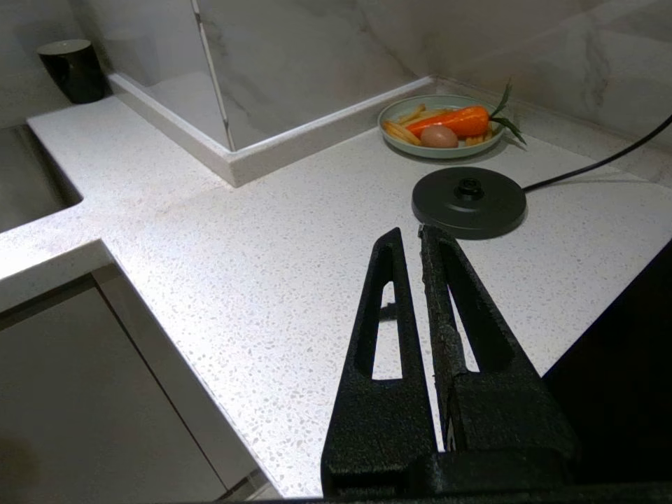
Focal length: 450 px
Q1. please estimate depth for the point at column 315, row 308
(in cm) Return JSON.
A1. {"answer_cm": 44.7}

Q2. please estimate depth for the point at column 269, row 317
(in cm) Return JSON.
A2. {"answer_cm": 44.5}

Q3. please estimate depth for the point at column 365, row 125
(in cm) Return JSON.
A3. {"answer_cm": 72.5}

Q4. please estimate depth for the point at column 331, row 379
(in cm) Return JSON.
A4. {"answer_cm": 38.3}

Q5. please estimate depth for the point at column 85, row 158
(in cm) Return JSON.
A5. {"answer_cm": 73.6}

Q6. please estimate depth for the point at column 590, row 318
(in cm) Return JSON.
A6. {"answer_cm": 40.2}

